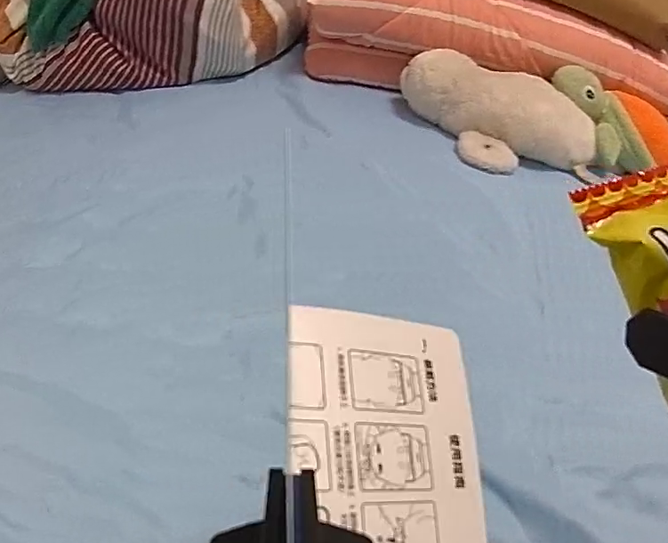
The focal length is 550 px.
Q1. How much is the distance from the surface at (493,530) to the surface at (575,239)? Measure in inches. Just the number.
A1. 14.7

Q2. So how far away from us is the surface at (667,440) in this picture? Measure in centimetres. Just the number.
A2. 39.7

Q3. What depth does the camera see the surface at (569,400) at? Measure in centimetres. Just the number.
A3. 42.3

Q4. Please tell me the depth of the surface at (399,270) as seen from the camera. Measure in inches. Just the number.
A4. 20.6

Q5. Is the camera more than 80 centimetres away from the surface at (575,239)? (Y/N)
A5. N.

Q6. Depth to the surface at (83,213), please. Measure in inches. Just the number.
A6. 22.2

